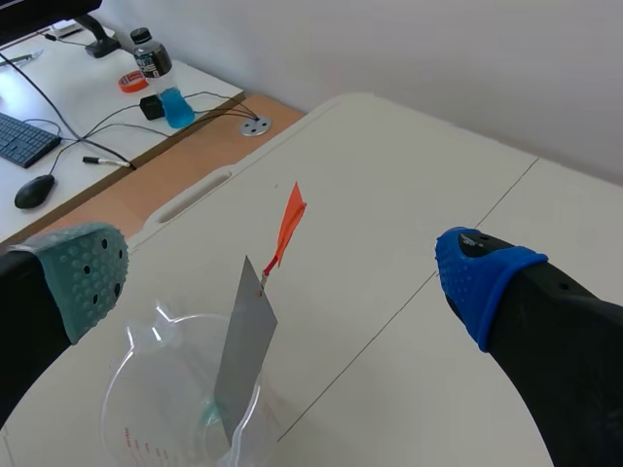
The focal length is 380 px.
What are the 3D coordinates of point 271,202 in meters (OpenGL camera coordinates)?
(-0.050, 0.032, -0.423)

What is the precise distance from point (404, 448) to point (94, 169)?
91.4cm

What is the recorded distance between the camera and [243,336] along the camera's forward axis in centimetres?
20.2

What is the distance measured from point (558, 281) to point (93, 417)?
0.346 m

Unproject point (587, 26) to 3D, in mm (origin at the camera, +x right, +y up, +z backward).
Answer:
(298, 226, -414)

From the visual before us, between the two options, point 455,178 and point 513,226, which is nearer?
point 513,226

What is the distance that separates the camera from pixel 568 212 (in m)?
0.352

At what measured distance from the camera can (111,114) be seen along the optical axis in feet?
3.467

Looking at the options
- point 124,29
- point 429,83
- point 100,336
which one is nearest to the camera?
point 100,336

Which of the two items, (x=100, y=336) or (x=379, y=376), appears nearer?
(x=379, y=376)

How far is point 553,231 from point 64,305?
37.5 cm

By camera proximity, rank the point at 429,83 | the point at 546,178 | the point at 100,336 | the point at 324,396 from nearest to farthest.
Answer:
the point at 324,396 < the point at 100,336 < the point at 546,178 < the point at 429,83

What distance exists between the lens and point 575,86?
0.459 m

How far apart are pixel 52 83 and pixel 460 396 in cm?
153.2

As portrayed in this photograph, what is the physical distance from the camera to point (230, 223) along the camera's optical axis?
41.3cm

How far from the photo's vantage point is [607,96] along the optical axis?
44.1 cm

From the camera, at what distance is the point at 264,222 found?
406 millimetres

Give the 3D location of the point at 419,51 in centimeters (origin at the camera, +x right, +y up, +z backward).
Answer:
(15.9, 28.1, -58.8)

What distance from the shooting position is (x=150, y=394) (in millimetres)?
246

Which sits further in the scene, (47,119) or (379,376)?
(47,119)

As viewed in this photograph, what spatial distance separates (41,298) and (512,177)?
0.412m

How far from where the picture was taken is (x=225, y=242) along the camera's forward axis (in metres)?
0.396

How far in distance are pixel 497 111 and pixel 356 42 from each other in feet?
0.899
